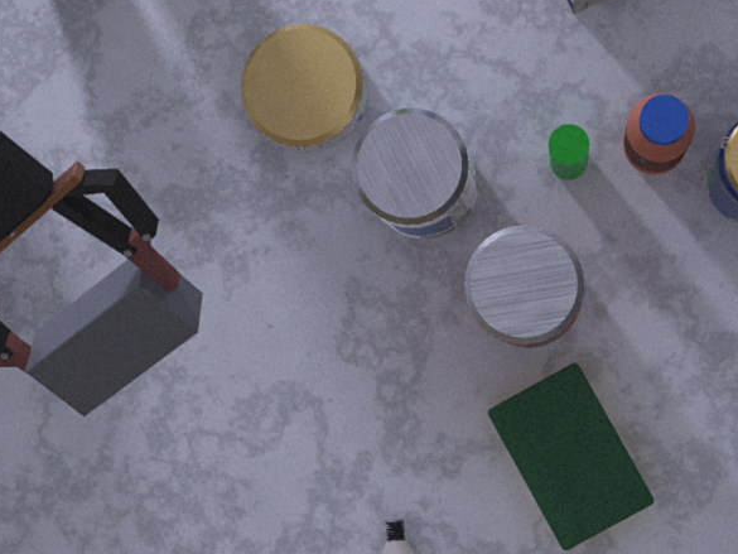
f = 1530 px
Operator: Estimate the real-world distance between the sponge at (570, 456) and the cylinder at (568, 152).
(a) 43.3 cm
(b) 20.2 cm
Robot: b
Operator: How far away from the viewer does the cylinder at (568, 152) sit?
(a) 98.3 cm
(b) 165.5 cm
Robot: a
Operator: The sponge at (570, 456) — depth?
(a) 60.5 cm
(b) 101.8 cm
Robot: b
Operator: Report the depth value at the bottle at (659, 133).
(a) 43.4 cm
(b) 208.1 cm
(c) 95.0 cm
(d) 19.8 cm
Robot: c
Operator: How far is point (387, 389) from where the picture was taken?
(a) 106.4 cm
(b) 56.5 cm
Robot: a
Operator: Order point (343, 68) and point (128, 264) by distance to the camera: which is closest?
(a) point (128, 264)
(b) point (343, 68)
Robot: a
Operator: From the camera, how far is point (213, 205)?
(a) 167.0 cm
(b) 108.9 cm
Robot: b
Operator: How far is point (617, 515) from where the picture was taken?
(a) 101.1 cm
(b) 56.9 cm
Robot: a
